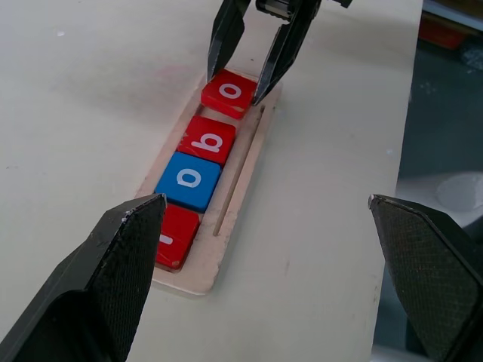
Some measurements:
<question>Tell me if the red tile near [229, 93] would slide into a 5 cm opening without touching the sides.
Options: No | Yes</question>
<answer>Yes</answer>
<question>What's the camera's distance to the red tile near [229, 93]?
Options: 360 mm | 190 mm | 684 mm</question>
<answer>190 mm</answer>
